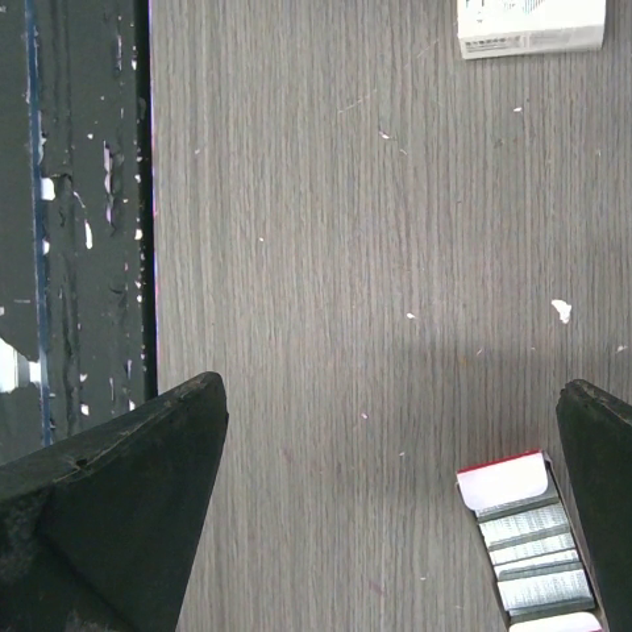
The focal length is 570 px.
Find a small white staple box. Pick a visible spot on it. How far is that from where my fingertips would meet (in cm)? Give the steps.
Where the fingertips would meet: pixel (389, 392), depth ≈ 14.9 cm
Small white staple box: pixel (507, 26), depth ≈ 21.3 cm
Ahead = object depth − fingertip depth = 21.3 − 14.9 = 6.4 cm
Right of the fingertips ≈ 4.3 cm
Down from the fingertips ≈ -12.9 cm
Total distance = √(ahead² + right² + down²) = √(6.4² + 4.3² + (-12.9)²) = 15.0 cm
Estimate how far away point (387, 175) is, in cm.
24.4
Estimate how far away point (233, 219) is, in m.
0.26
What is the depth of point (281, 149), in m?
0.26
